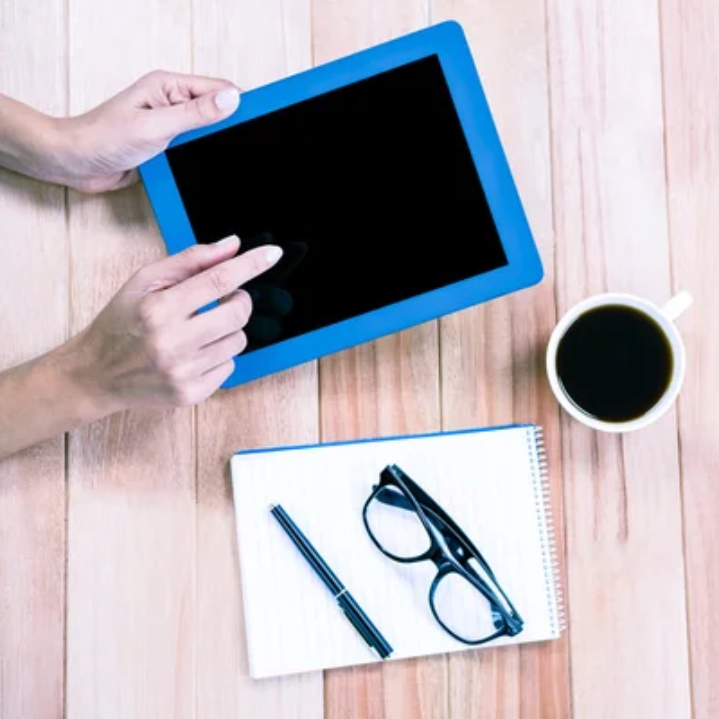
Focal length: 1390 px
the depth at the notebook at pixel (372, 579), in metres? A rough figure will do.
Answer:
Looks like 0.98 m.
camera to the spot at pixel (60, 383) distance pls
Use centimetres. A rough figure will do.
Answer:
I'd say 93 cm.
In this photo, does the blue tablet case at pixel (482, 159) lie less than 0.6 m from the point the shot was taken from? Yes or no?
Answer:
no
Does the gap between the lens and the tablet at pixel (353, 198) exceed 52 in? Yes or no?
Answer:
no
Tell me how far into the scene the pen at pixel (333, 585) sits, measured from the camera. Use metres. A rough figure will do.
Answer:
Depth: 0.97 m.
